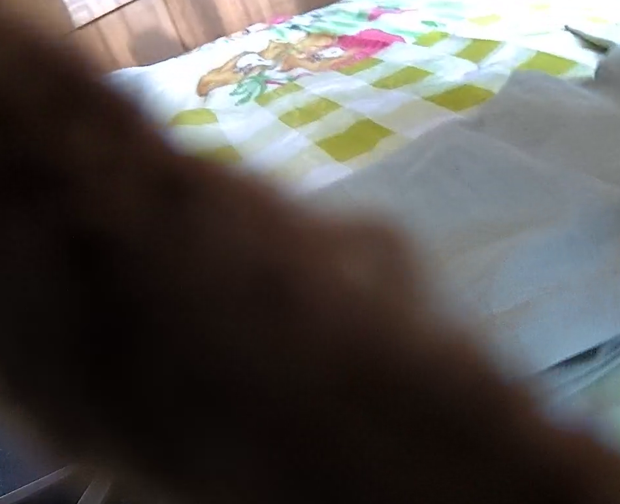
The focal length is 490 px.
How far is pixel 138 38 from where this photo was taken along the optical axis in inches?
77.94

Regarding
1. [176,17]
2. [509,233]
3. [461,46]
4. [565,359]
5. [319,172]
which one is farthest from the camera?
[176,17]

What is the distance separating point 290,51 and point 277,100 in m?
0.28

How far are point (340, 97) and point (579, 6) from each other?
1.452 feet

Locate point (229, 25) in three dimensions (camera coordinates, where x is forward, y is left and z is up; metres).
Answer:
(2.068, 0.371, 1.051)

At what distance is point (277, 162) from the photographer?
0.41 m

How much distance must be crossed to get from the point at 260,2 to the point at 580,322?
7.424 ft

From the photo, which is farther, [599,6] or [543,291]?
[599,6]

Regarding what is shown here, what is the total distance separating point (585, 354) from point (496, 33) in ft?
1.72

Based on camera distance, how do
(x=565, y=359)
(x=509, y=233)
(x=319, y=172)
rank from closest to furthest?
(x=565, y=359) < (x=509, y=233) < (x=319, y=172)

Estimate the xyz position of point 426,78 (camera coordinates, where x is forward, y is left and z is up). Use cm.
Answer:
(47.2, -11.7, 18.0)

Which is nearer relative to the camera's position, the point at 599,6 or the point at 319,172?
the point at 319,172

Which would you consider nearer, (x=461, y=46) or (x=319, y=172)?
(x=319, y=172)

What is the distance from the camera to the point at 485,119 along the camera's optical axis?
12.50 inches

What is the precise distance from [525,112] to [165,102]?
0.60m

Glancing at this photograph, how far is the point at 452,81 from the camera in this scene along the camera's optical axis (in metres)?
0.45

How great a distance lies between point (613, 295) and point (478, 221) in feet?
0.23

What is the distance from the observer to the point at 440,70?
48.4 centimetres

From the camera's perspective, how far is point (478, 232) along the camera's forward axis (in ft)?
0.68

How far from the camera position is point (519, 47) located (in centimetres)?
47.5

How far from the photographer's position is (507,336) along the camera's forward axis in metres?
0.16

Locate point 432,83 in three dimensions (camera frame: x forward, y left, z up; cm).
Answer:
(45.8, -12.0, 17.0)

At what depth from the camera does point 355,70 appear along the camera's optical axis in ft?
1.89
